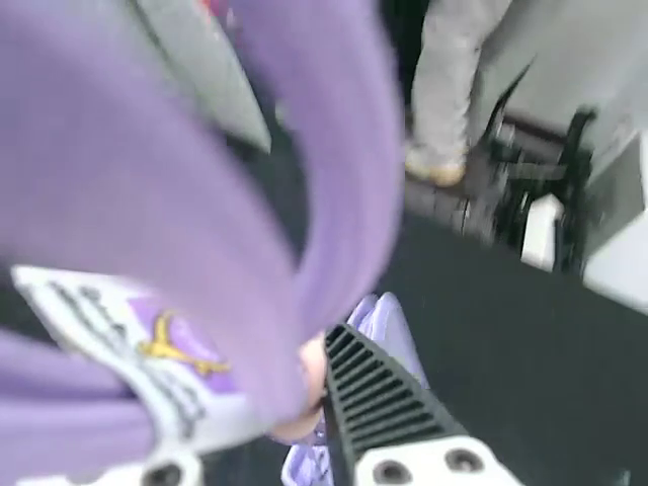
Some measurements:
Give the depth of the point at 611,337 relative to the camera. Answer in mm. 402 mm
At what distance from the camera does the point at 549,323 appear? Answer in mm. 404 mm
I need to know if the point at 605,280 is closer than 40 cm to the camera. no
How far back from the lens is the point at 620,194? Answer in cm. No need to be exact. 92 cm
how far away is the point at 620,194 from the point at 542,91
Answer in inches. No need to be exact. 22 in
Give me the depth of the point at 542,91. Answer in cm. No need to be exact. 135 cm
